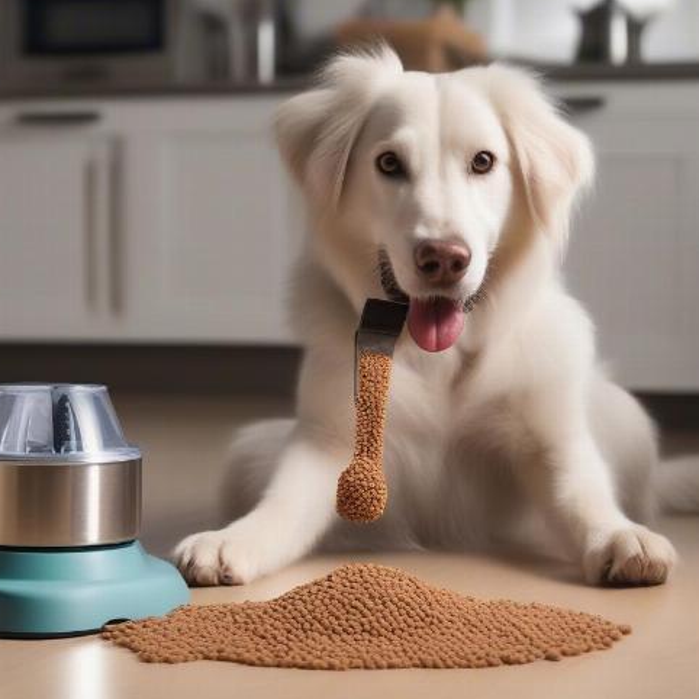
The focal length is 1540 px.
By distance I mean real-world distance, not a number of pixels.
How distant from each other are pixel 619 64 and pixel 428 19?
30.1 inches

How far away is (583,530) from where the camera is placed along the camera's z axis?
2.15m

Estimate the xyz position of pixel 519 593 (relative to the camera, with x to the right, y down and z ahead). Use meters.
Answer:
(0.22, 0.32, 2.03)

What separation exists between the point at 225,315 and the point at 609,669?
142 inches

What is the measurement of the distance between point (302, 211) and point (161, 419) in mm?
2214

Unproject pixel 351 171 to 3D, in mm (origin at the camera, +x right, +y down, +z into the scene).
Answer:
(3, -256, 2221)

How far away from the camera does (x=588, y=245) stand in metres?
4.67

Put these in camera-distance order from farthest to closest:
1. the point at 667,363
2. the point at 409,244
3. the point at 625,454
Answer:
1. the point at 667,363
2. the point at 625,454
3. the point at 409,244

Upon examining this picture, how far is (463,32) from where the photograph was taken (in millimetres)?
4976

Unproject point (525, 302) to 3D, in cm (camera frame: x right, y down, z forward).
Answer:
(26, -7, 228)

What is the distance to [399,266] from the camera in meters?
2.06

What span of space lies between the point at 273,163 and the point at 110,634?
3.46 m

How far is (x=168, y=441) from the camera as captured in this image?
3.93 metres

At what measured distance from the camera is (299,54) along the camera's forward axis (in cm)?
573

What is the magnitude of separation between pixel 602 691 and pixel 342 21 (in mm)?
4545

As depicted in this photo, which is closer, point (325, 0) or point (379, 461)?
point (379, 461)

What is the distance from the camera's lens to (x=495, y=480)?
7.81ft

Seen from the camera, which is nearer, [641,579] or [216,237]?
[641,579]

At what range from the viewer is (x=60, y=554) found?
176cm

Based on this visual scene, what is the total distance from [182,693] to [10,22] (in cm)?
453

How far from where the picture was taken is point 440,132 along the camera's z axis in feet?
7.01

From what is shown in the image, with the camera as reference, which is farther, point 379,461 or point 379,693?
point 379,461

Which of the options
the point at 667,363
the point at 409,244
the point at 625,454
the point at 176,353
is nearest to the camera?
the point at 409,244
